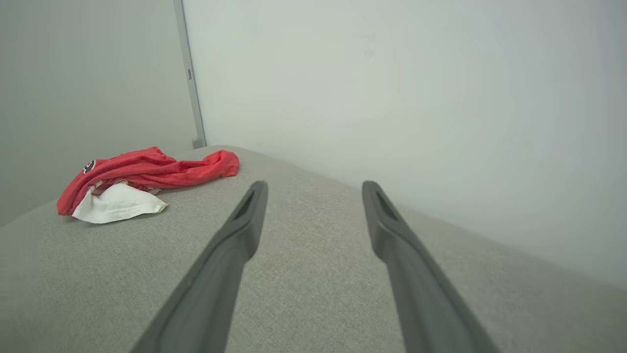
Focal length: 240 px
- Is the spot at [201, 134] further away from the camera than the spot at [140, 166]?
- Yes
- distance camera the spot at [414, 183]
- It's about 56.9 centimetres away.
- I want to know how far the spot at [329, 242] is from the camera.
- Somewhere near 32.9 centimetres.
- Camera-to-spot at [203, 49] range?
- The depth is 84.5 centimetres.
- Compare the spot at [86, 23] with the spot at [522, 280]: which one is closer to the camera?
- Looks like the spot at [522, 280].
- Can you measure the spot at [203, 49] to the spot at [329, 242]?
- I get 85.2 centimetres.
